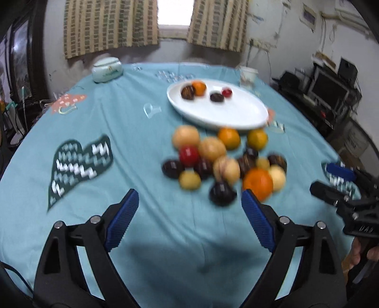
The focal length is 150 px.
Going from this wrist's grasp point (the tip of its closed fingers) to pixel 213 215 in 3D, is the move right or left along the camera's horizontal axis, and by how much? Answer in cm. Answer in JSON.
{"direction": "right", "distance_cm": 3.1}

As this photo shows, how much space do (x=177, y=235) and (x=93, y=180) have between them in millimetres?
141

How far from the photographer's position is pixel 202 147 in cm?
21.8

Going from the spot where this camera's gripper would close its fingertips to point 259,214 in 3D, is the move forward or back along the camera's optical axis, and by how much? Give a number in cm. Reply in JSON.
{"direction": "back", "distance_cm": 5.3}

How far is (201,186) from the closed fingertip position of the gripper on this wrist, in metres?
0.070

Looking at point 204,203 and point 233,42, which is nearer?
point 204,203

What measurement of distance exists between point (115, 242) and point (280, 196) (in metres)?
0.229

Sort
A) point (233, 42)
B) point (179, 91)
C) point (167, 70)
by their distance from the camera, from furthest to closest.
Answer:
point (233, 42) → point (167, 70) → point (179, 91)

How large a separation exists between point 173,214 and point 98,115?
0.283 m

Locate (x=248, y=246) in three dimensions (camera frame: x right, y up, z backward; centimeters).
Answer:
(7.0, -11.5, -13.7)

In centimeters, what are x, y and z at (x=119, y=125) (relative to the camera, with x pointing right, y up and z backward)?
(-14.3, 5.1, -27.3)

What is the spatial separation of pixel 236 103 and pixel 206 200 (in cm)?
30.8

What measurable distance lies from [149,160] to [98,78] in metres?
0.474

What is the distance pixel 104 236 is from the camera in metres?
0.057

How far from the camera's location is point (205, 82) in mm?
421

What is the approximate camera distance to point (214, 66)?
0.671m

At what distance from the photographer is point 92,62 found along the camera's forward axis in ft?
2.922

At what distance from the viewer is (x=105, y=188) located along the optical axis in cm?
17.3

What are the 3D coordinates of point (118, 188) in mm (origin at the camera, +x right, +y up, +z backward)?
(-96, -53, -177)

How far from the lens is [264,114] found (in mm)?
319

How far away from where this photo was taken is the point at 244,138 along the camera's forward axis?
11.01 inches

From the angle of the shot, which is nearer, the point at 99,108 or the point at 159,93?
the point at 99,108

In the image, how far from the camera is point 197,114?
0.321 meters

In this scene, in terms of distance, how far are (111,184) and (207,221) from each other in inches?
5.48

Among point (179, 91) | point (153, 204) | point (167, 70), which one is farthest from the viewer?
point (167, 70)

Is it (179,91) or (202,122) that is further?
(179,91)

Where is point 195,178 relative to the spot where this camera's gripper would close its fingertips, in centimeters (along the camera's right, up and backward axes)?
(0.8, -0.1, -5.5)
